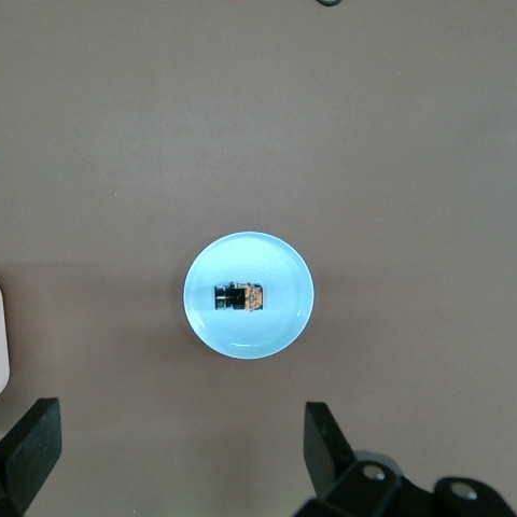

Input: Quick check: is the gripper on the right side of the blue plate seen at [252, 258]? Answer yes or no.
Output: No.
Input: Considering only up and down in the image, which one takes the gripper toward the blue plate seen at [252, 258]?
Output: Up.
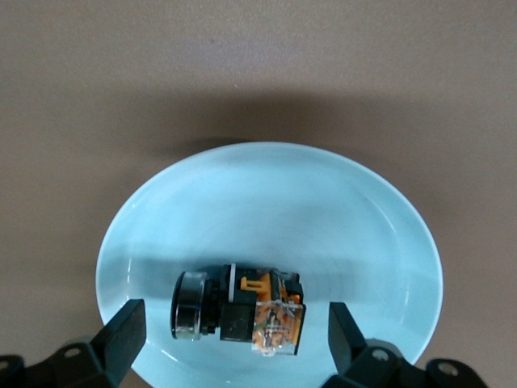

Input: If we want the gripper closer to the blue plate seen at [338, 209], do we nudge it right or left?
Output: Right.
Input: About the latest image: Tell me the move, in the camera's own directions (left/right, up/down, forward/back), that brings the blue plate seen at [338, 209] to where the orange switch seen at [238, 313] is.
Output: Left 5.1 cm, down 5.1 cm, back 0.5 cm.
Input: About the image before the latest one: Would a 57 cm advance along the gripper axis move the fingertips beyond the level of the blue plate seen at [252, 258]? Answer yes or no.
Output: Yes.
